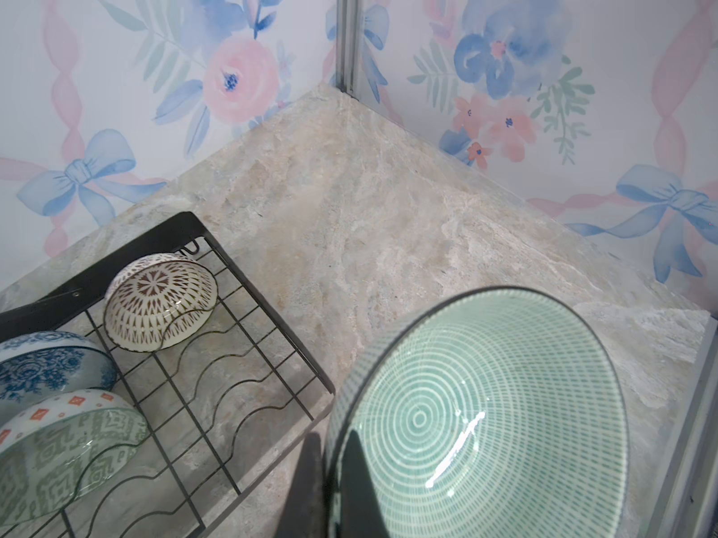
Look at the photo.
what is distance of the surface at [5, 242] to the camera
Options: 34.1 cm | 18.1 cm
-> 34.1 cm
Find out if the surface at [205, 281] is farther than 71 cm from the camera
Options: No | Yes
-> No
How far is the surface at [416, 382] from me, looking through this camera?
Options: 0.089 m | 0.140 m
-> 0.140 m
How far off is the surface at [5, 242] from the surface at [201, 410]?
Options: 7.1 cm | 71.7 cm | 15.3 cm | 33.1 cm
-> 33.1 cm
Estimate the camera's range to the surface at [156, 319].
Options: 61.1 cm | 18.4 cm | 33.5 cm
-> 33.5 cm
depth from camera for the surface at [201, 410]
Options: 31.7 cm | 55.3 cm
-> 31.7 cm
